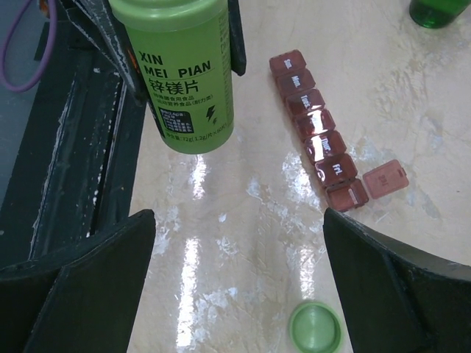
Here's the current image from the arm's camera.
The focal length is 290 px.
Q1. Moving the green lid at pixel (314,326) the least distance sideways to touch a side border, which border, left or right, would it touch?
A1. Right

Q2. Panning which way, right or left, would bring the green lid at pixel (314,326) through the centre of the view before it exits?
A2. Right

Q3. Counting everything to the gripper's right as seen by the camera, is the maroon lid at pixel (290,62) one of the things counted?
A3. Yes

